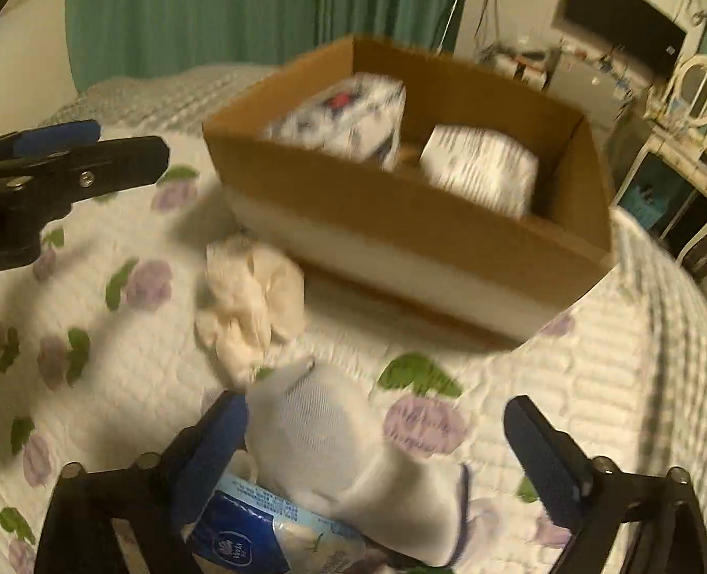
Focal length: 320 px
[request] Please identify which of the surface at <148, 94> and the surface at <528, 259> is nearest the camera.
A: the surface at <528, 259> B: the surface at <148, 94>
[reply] A
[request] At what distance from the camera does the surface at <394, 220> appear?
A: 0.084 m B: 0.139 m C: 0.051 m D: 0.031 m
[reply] B
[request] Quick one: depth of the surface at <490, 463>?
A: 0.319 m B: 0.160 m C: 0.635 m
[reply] B
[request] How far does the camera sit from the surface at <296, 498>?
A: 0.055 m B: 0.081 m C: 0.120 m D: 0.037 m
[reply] C
